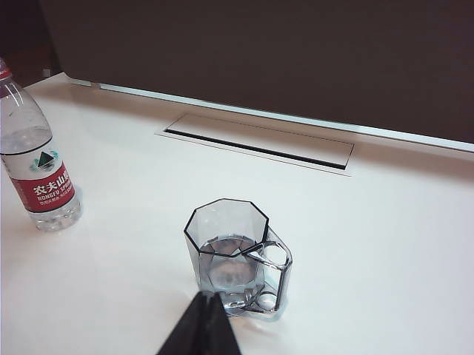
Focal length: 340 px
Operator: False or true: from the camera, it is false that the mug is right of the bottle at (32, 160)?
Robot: False
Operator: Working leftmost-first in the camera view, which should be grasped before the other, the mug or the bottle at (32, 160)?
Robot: The bottle
